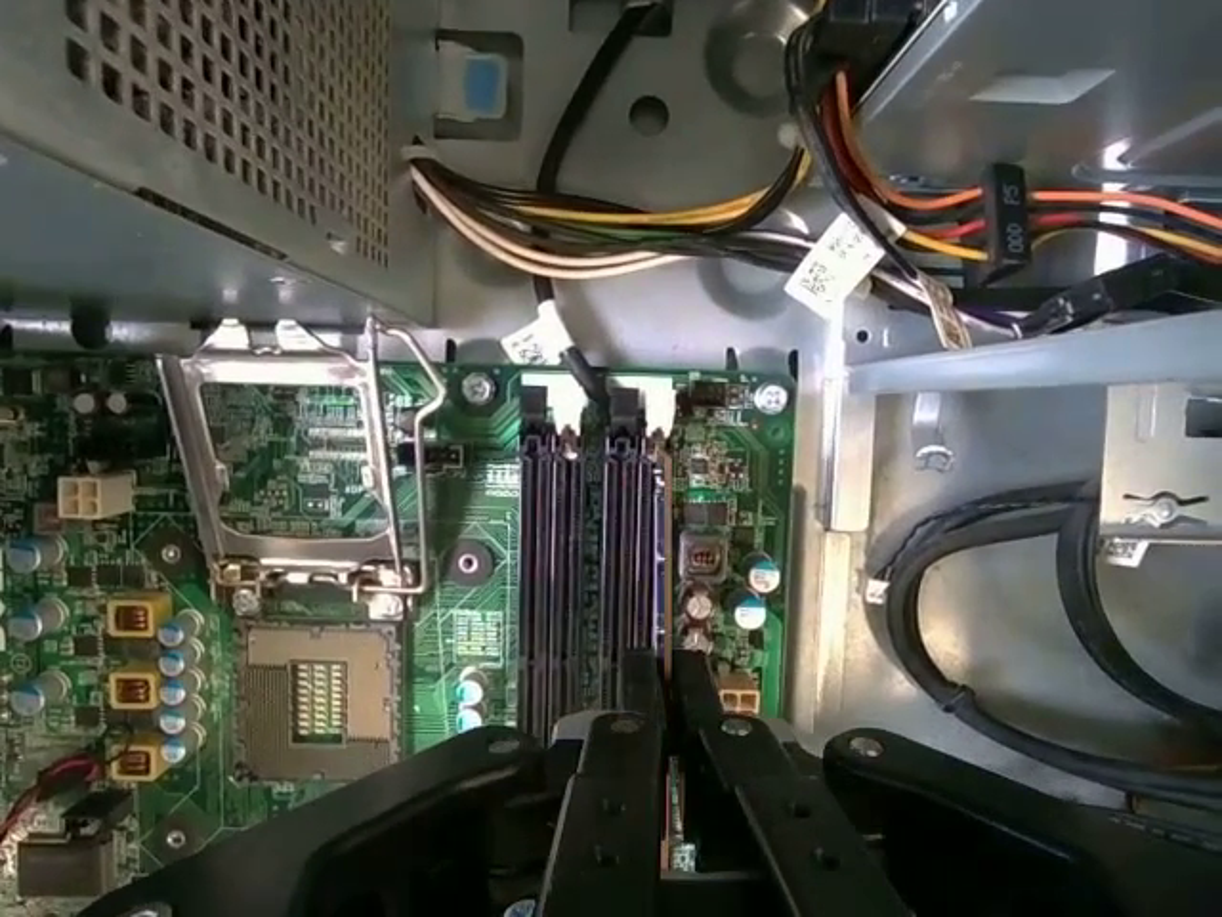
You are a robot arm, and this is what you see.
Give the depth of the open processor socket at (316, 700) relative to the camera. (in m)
approx. 0.191 meters
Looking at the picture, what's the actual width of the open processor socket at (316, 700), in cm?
approx. 4.0 centimeters
